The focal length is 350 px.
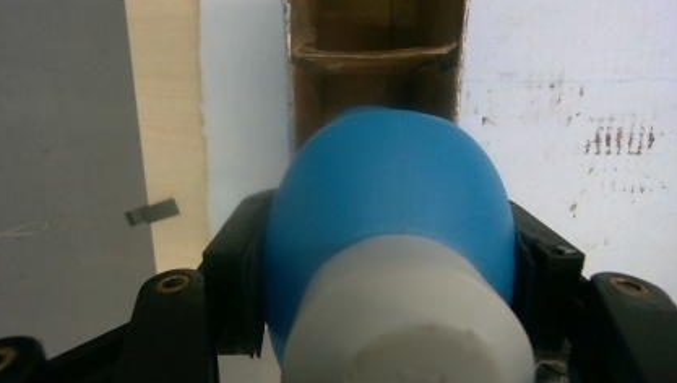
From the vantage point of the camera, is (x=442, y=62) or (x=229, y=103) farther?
(x=229, y=103)

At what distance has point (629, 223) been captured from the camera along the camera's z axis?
1.288ft

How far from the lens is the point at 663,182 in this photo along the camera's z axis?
0.382 meters

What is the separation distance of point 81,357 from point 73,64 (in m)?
1.134

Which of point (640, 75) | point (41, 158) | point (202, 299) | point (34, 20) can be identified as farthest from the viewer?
point (41, 158)

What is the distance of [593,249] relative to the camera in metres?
0.400

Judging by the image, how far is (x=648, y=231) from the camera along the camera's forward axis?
39.4 cm

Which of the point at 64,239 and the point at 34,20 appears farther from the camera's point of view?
the point at 64,239

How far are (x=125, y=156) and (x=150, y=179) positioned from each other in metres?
0.674

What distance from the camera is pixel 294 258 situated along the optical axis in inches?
3.15

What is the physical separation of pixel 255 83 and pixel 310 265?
12.98 inches

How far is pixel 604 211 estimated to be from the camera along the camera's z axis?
0.390 meters

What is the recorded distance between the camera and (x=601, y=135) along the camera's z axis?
14.65 inches

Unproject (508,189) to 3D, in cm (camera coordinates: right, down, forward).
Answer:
(18.7, -0.3, 38.7)

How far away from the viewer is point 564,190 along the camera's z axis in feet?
1.266

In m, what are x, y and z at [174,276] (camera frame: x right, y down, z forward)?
(-0.035, 0.018, 0.074)

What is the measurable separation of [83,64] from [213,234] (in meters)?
0.828

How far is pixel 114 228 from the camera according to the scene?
1.016m

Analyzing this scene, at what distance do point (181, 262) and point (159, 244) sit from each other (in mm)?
33

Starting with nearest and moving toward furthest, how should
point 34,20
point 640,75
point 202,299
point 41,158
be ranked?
point 202,299
point 640,75
point 34,20
point 41,158

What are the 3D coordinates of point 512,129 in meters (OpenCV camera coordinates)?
(0.184, -0.066, 0.372)

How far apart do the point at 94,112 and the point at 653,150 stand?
1155 mm
